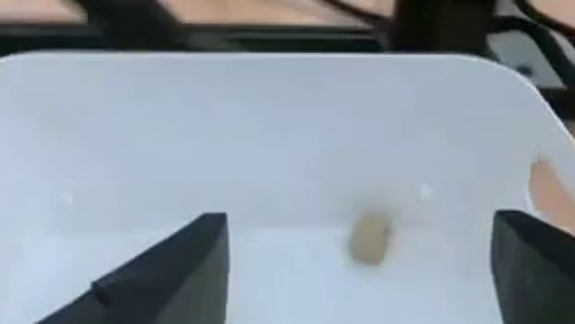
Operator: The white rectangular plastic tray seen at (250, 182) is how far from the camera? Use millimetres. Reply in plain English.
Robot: The camera sees the white rectangular plastic tray seen at (250, 182) at a depth of 254 mm.
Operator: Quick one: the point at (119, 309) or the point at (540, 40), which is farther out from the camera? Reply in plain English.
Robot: Seen from the camera, of the point at (540, 40) and the point at (119, 309) the further one is the point at (540, 40).
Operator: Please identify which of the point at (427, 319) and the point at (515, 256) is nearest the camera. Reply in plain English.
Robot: Between the point at (427, 319) and the point at (515, 256), the lens is nearest to the point at (515, 256).
